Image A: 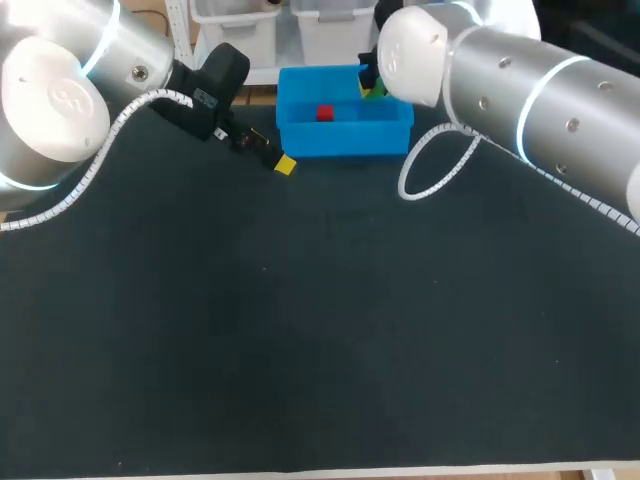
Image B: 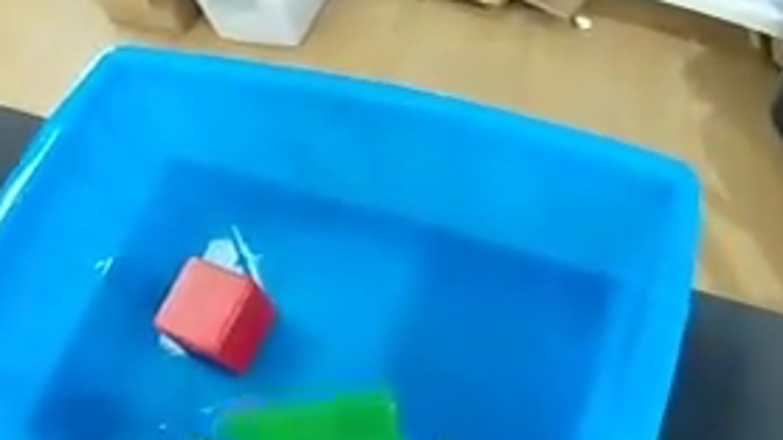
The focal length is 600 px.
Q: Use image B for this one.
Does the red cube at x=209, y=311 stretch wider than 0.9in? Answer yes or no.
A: yes
